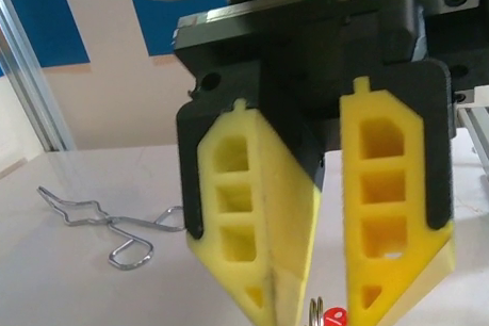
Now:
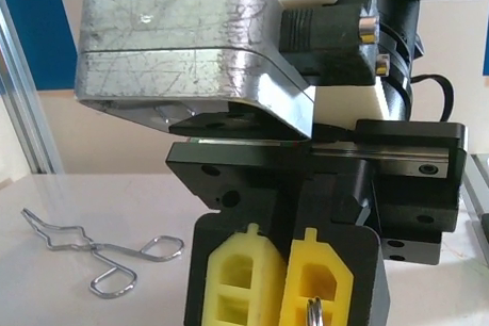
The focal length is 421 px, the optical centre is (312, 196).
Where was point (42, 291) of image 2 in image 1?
[63, 265]
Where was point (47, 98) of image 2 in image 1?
[52, 75]
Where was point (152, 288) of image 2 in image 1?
[169, 257]
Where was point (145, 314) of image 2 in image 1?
[163, 283]
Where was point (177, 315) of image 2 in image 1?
[194, 283]
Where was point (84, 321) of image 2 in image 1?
[106, 292]
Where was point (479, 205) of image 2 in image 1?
out of view
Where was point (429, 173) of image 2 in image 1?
moved
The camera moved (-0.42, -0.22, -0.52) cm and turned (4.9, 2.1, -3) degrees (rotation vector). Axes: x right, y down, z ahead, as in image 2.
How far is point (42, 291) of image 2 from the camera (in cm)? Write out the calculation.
Same point in image 1: (63, 265)
Lens distortion: small
Without the rotation = (63, 265) rotated by (-4.9, -2.1, 3) degrees = (33, 290)
Shift in x = 33 - 42 = -9 px, too small to triangulate
Depth ≈ 41.5 cm
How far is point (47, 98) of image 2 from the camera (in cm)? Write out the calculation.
Same point in image 1: (52, 75)
Lens distortion: small
Without the rotation = (52, 75) rotated by (-4.9, -2.1, 3) degrees = (42, 97)
Shift in x = 42 - 47 = -5 px, too small to triangulate
Depth ≈ 73.7 cm
